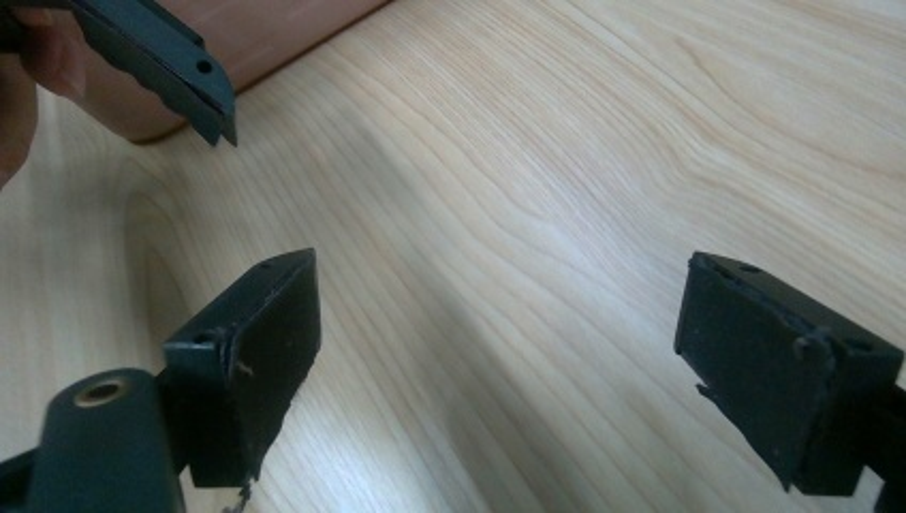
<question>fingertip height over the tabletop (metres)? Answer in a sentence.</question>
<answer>The tips are 0.033 metres up.</answer>
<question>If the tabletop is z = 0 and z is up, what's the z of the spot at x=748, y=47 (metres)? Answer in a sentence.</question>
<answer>Its height is 0.000 metres.</answer>
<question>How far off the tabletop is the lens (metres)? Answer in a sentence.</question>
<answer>It's 0.134 metres up.</answer>
